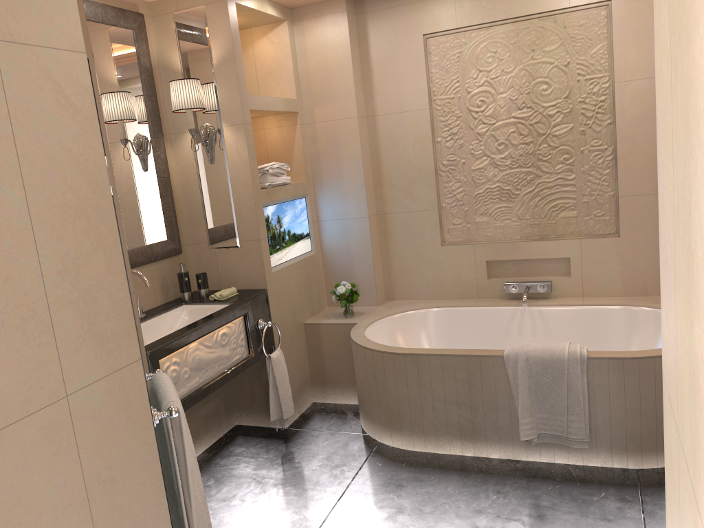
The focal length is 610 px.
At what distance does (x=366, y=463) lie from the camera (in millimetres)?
3095

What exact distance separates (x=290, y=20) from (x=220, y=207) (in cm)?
133

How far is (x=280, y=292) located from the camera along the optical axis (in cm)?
361

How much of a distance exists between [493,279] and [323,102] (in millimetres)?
1579

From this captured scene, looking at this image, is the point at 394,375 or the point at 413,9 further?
the point at 413,9

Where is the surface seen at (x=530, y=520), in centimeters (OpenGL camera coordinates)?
(73, -105, -249)

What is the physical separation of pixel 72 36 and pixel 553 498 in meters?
2.48

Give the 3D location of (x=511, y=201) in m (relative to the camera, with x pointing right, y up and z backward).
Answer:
(0.99, 0.39, -3.79)

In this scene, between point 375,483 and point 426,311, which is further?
point 426,311

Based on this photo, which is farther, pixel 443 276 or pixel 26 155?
pixel 443 276

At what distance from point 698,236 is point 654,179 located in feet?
10.7

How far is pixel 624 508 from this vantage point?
2.50m

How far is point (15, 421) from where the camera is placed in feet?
3.38

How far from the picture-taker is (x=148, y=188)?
328 centimetres

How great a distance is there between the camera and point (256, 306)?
11.0 ft

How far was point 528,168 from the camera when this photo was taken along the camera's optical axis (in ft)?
12.2

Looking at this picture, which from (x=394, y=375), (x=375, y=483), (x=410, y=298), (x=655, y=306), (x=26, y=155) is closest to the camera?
(x=26, y=155)

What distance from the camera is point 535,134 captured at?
366 centimetres

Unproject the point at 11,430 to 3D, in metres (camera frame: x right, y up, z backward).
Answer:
(-0.57, -0.28, -1.02)

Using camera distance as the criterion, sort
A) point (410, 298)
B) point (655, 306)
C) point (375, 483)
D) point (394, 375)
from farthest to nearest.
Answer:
1. point (410, 298)
2. point (655, 306)
3. point (394, 375)
4. point (375, 483)

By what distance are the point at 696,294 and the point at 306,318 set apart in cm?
343

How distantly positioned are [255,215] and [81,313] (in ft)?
7.42

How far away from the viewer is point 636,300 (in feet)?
11.6
